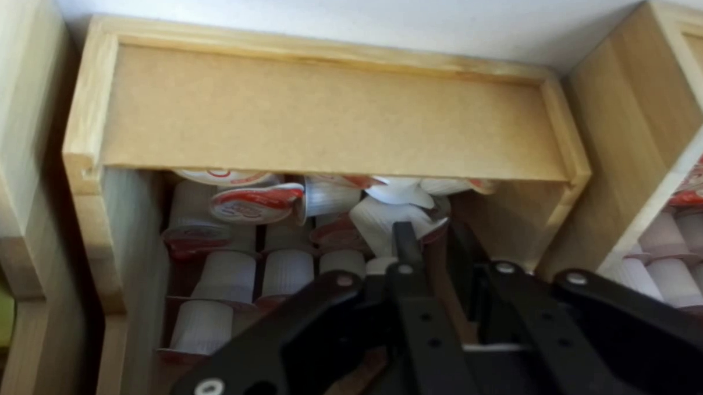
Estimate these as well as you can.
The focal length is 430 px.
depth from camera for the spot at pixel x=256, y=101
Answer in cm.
13.5
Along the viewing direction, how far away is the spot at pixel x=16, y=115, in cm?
10.2
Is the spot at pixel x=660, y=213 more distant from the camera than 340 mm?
No.
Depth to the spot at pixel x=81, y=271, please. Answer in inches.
5.8
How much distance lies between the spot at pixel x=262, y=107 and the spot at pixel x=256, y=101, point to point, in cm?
0.3
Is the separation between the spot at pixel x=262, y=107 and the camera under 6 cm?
No.
